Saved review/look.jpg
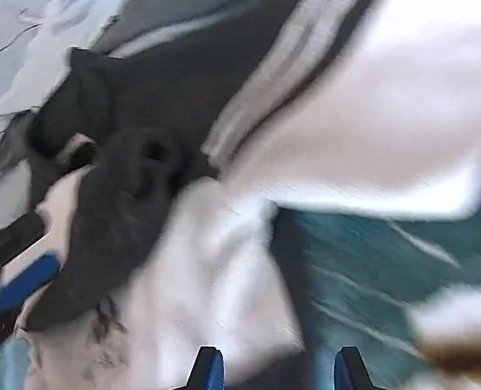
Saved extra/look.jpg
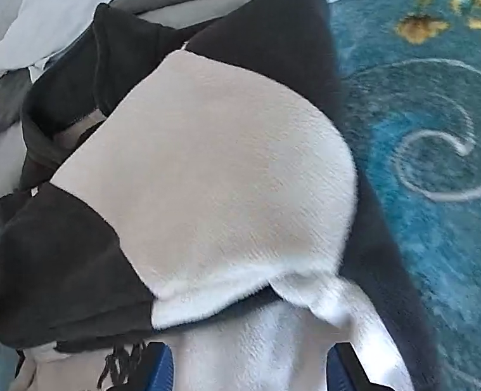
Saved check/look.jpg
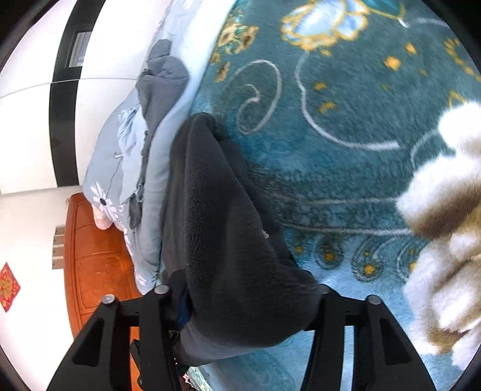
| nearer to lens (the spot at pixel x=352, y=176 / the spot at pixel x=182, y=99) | the spot at pixel x=352, y=176 |
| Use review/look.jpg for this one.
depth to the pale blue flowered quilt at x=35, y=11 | 75 cm |
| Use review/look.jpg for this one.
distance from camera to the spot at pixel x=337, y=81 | 20 cm |
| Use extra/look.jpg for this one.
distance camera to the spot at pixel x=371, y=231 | 16 cm |
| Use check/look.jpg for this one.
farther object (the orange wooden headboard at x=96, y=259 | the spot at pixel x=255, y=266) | the orange wooden headboard at x=96, y=259 |
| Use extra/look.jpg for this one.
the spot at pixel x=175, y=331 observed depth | 20 cm |
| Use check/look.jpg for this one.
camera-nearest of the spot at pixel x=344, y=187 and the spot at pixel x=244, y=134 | the spot at pixel x=344, y=187 |
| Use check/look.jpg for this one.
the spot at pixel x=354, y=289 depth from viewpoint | 9 cm |
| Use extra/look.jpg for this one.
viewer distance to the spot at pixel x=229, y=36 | 20 cm |
